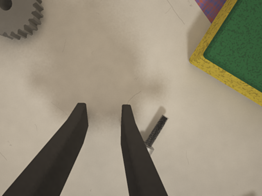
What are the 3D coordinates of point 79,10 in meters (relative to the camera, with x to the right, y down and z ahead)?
(-0.039, -0.066, 0.104)

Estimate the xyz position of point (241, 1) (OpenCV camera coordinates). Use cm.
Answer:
(6.0, -5.4, 8.6)

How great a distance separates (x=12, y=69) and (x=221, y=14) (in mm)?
156

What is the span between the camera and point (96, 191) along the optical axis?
116mm

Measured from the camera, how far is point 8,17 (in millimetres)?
92

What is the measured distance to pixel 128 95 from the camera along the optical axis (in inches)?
4.38

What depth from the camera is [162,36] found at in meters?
0.109

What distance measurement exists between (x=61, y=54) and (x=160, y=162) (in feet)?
0.379

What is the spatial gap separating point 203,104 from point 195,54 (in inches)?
1.51

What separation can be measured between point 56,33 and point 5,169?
118mm

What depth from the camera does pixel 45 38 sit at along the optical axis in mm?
104

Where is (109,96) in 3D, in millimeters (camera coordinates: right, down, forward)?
(-17, -1, 110)

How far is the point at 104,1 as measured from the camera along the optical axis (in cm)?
10.5

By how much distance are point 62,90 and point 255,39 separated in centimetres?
12.7

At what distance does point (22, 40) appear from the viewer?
0.338ft

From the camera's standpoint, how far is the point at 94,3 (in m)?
0.104

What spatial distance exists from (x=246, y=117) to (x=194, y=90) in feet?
0.145

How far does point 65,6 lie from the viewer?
0.103 metres
